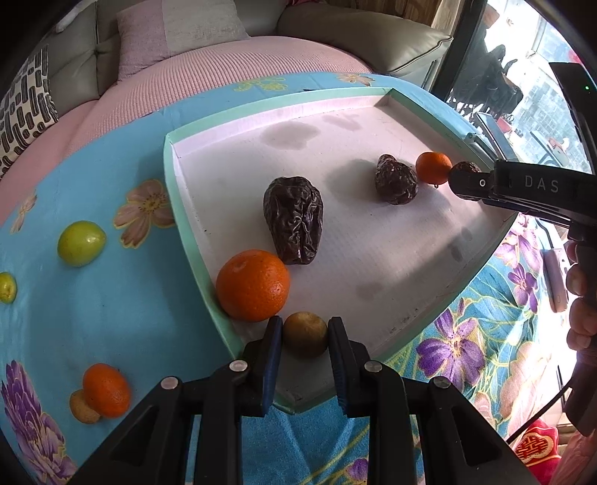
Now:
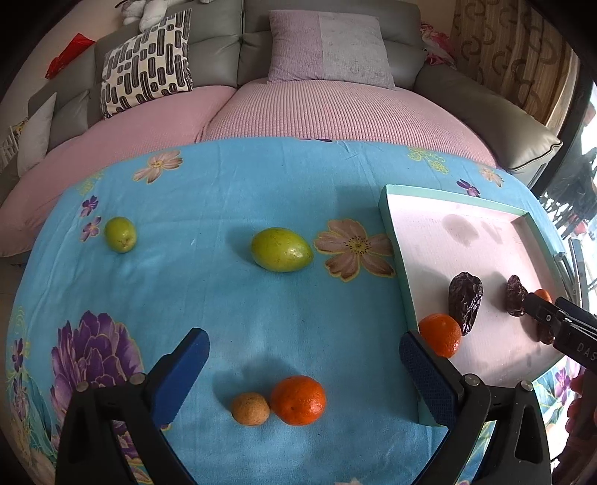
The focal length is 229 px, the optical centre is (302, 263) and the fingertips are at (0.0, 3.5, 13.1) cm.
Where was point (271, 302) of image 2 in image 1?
[81, 297]
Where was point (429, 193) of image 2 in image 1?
[233, 114]
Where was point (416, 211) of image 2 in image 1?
[221, 141]
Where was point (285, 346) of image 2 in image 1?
[93, 337]
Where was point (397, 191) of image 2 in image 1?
[188, 129]
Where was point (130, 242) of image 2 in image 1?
[11, 291]
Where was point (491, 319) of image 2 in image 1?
[366, 219]
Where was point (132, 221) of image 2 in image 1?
[11, 272]
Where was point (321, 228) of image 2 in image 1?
[121, 203]
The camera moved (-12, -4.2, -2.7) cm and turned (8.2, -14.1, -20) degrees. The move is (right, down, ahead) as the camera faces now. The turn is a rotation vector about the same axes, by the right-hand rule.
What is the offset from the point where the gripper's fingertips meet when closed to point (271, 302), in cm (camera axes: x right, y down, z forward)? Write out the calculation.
In image 1: (81, 297)
Lens distortion: too large to triangulate
Depth by eye ≈ 18.5 cm
Right of the camera = (x - centre x) × depth / focal length = (271 - 302) × 18.5 / 229 = -2.5 cm
Down from the camera = (y - centre y) × depth / focal length = (302 - 263) × 18.5 / 229 = 3.2 cm
From the fingertips = (right, down, depth) - fingertips = (-2.5, 3.2, 18.5) - (0.0, 3.5, 13.1) = (-2.5, -0.3, 5.4) cm
Would closing now pinch that exact spot? no
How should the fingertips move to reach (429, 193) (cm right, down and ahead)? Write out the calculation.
In image 1: (233, 114)
Lens distortion: too large to triangulate
Depth by eye ≈ 22.9 cm
Right of the camera ≈ 14.8 cm
Down from the camera ≈ -8.1 cm
From the fingertips = (right, down, depth) - fingertips = (14.8, -8.1, 22.9) - (0.0, 3.5, 13.1) = (14.8, -11.6, 9.8) cm
Would closing now pinch that exact spot? no
